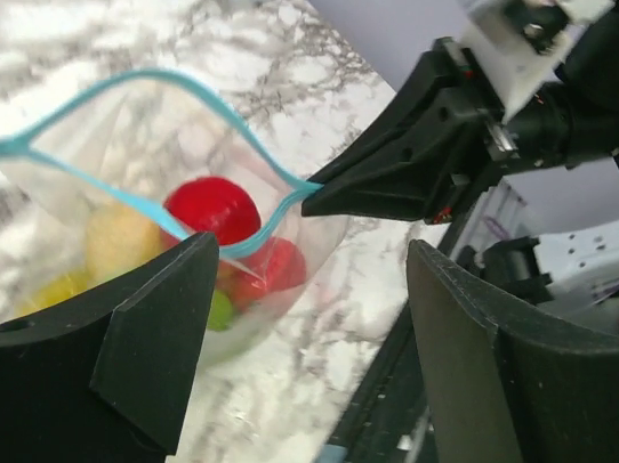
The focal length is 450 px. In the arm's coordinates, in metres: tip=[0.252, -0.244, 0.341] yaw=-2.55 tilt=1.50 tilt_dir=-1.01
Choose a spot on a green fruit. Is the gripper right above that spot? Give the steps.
Green fruit: at (222, 308)
Going straight down, the gripper lands at: (142, 408)
Offset right in the image ≈ 0.018 m
Offset up in the image ≈ 0.041 m
Image right, in the arm's axes = (cos(yaw), sin(yaw)) = (cos(-2.55), sin(-2.55)) = (-0.830, -0.558)
Image up, in the arm's axes = (-sin(yaw), cos(yaw)) = (0.558, -0.830)
Move = offset right × image right + offset up × image up = 0.018 × (-0.830, -0.558) + 0.041 × (0.558, -0.830) = (0.008, -0.044) m
New position = tip + move = (0.252, -0.244) + (0.008, -0.044) = (0.260, -0.288) m
Distance to move = √(0.008² + (-0.044)²) = 0.045 m
Lined up (within 0.02 m)? 0.045 ≥ 0.02, so no
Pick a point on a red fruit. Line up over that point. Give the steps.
Red fruit: at (208, 203)
Going straight down, the gripper lands at: (142, 408)
Offset right in the image ≈ -0.009 m (measured in the arm's xy plane; from this camera angle, the point appears right of the landing spot)
Offset up in the image ≈ 0.102 m
Image right, in the arm's axes = (cos(yaw), sin(yaw)) = (cos(-2.55), sin(-2.55)) = (-0.830, -0.558)
Image up, in the arm's axes = (-sin(yaw), cos(yaw)) = (0.558, -0.830)
Move = offset right × image right + offset up × image up = -0.009 × (-0.830, -0.558) + 0.102 × (0.558, -0.830) = (0.064, -0.080) m
New position = tip + move = (0.252, -0.244) + (0.064, -0.080) = (0.316, -0.324) m
Distance to move = √(0.064² + (-0.080)²) = 0.102 m
Lined up before the move (within 0.02 m)? 0.102 ≥ 0.02, so no
